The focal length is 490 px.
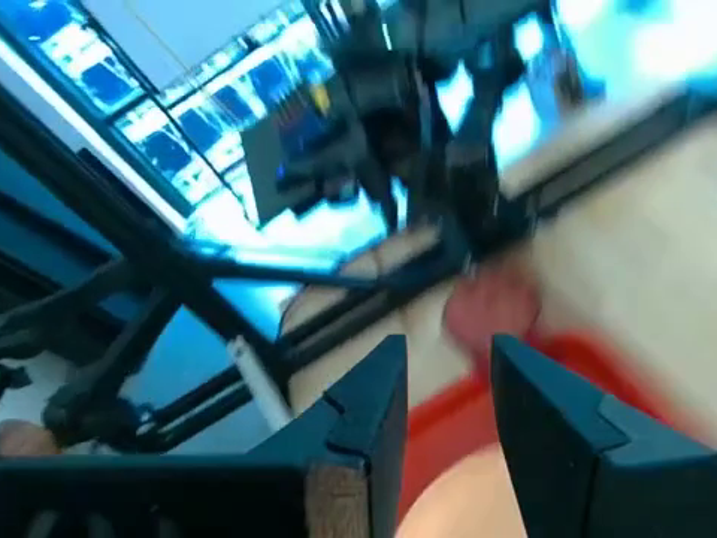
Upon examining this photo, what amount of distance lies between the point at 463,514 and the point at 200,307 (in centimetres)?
39.2

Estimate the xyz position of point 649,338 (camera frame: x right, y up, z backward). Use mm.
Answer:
(290, -70, -458)

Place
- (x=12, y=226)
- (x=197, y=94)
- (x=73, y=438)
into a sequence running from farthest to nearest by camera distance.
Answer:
1. (x=197, y=94)
2. (x=12, y=226)
3. (x=73, y=438)

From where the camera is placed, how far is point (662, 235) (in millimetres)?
523

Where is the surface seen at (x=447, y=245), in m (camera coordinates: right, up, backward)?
(0.128, 0.033, -0.683)

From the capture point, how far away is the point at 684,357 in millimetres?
427

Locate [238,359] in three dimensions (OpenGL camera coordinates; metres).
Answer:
(-0.163, -0.124, -0.686)

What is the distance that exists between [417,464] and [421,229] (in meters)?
0.363

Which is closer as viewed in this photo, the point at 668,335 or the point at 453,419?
the point at 668,335

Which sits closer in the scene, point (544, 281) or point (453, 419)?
point (453, 419)

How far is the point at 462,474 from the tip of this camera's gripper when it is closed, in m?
0.391

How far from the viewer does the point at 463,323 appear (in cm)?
59.0

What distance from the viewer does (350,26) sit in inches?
17.71

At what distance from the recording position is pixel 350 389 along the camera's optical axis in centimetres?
7.6

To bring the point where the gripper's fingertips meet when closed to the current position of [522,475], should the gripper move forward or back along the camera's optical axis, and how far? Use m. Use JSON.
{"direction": "back", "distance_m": 0.024}

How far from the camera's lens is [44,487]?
3.7cm

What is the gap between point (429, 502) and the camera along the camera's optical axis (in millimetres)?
444

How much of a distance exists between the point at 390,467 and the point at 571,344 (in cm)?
48.3

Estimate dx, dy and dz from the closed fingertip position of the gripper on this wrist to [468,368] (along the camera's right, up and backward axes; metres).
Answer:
(0.107, -0.097, -0.450)

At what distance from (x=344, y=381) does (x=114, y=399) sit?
76.6 centimetres

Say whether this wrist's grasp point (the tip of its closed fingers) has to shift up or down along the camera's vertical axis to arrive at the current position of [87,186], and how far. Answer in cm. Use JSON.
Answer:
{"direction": "up", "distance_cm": 10.4}

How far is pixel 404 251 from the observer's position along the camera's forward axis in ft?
2.441

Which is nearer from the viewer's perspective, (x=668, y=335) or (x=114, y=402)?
(x=668, y=335)

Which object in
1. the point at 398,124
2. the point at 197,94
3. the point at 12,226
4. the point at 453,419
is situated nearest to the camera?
the point at 398,124

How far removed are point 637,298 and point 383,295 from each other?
0.335m

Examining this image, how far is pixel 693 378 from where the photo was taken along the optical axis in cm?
41.1

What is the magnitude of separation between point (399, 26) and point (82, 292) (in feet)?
1.788
